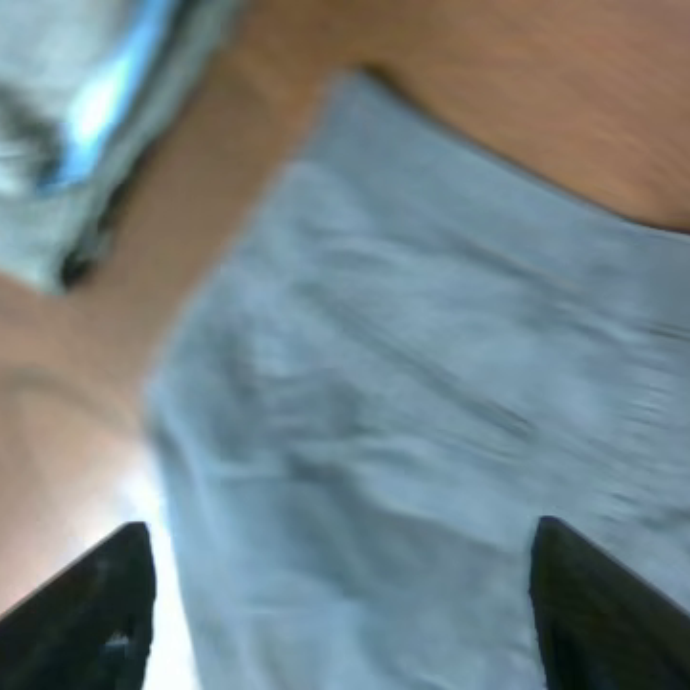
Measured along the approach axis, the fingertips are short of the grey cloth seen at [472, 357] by 196 millimetres.
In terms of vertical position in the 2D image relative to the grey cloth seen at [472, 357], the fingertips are further down.
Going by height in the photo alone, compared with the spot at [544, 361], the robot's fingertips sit lower.
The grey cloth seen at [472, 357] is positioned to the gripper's right.
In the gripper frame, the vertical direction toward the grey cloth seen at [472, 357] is down.
